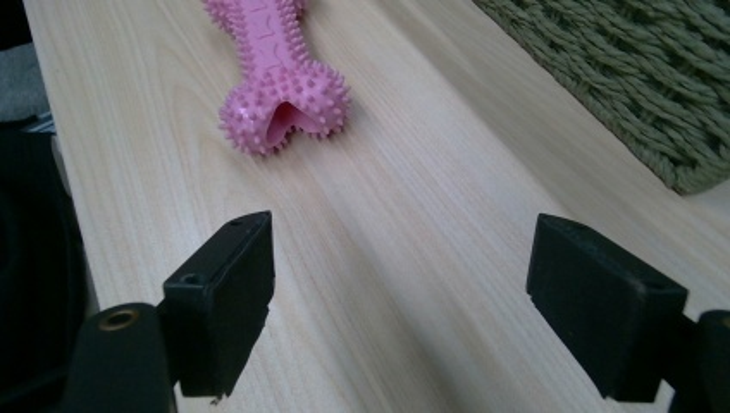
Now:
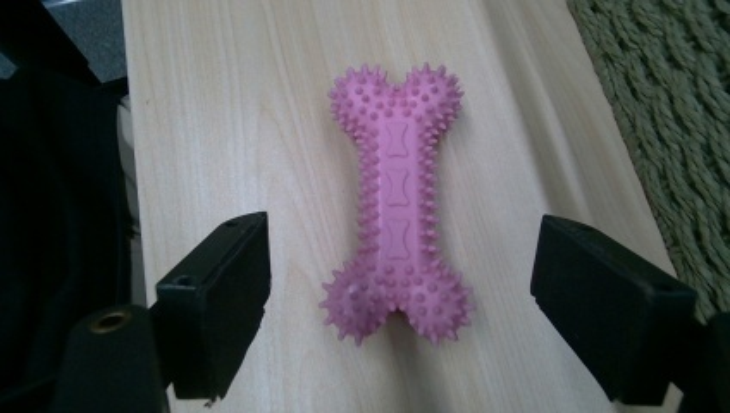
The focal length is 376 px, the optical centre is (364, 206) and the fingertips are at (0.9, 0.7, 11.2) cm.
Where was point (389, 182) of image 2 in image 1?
[255, 25]
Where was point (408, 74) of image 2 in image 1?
out of view
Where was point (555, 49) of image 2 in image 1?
out of view
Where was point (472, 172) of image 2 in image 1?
[338, 32]
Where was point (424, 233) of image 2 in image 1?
[291, 45]
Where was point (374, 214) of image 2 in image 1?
[249, 49]
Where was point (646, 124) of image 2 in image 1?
out of view
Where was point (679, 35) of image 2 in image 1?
out of view
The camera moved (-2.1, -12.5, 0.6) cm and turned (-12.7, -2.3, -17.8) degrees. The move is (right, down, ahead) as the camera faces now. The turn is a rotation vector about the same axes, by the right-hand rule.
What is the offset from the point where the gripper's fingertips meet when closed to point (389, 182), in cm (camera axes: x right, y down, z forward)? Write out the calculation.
In image 1: (255, 25)
Lens distortion: small
Corrected for the turn = (255, 25) rotated by (12.7, 2.3, 17.8) degrees = (339, -117)
Parallax in y = -117 - 182 = -299 px
Pixels from centre = -117 - 206 = -323 px
Depth = (focal length · move down - pixels from centre · move ahead) / parallax = (376 · (-12.5) - (-323) · 0.6) / (-299) = (-4700 - (-193.8)) / (-299) = -4506.2 / (-299) = 15.1 cm
Right of the camera = (x - centre x) · depth / focal length = (389 - 364) · 15.1 / 376 = 1.0 cm
Down from the camera = (y - centre y) · depth / focal length = (182 - 206) · 15.1 / 376 = -1.0 cm
From the fingertips = (right, down, depth) - fingertips = (1.0, -1.0, 15.1) - (0.9, 0.7, 11.2) = (0.1, -1.7, 3.9) cm
Between the fingers? no
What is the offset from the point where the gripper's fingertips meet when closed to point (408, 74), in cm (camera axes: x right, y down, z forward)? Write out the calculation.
In image 1: out of view, so can't triangulate
Depth by eye ≈ 16.1 cm
Right of the camera = (x - centre x) · depth / focal length = (408 - 364) · 16.1 / 376 = 1.9 cm
Down from the camera = (y - centre y) · depth / focal length = (74 - 206) · 16.1 / 376 = -5.7 cm
From the fingertips = (right, down, depth) - fingertips = (1.9, -5.7, 16.1) - (0.9, 0.7, 11.2) = (1.0, -6.4, 4.9) cm
Between the fingers? no
